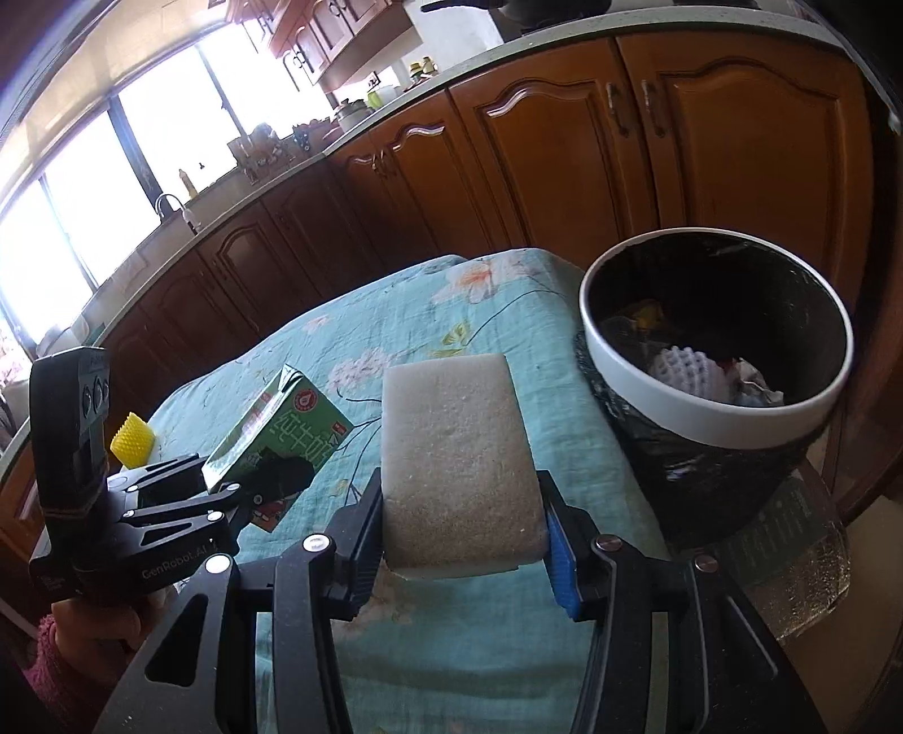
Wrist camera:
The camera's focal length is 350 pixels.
Q: If a marble started at the white-rimmed trash bin at (717, 411) and rolled straight toward the right edge of the photo, would it cross the photo's centre line?
A: No
Q: Which way, right or left, should you tell someone standing behind the camera and facing the same way to turn so the white-rimmed trash bin at (717, 411) is straight ahead?
A: Right
